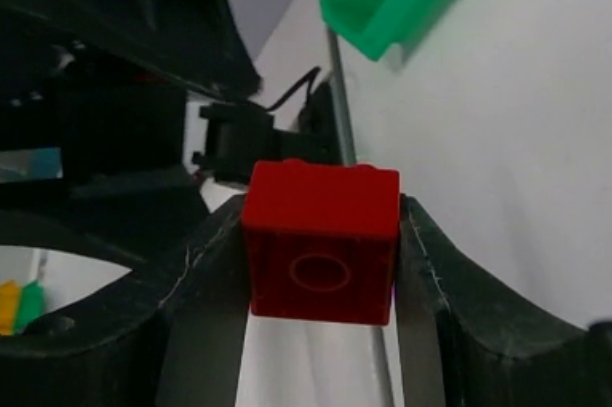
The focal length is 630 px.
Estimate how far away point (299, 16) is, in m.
0.86
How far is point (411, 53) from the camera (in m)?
0.60
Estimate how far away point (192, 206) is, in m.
0.25
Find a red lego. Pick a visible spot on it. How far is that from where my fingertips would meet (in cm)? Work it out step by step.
Where the fingertips would meet: pixel (323, 205), depth ≈ 14.9 cm
Red lego: pixel (318, 222), depth ≈ 12.5 cm
Forward = object depth - fingertip depth = 12.5 - 14.9 = -2.4 cm
Right of the fingertips ≈ 0.0 cm
Down from the fingertips ≈ 0.0 cm
Distance = sqrt(forward^2 + right^2 + down^2) = sqrt((-2.4)^2 + 0.0^2 + 0.0^2) = 2.4 cm
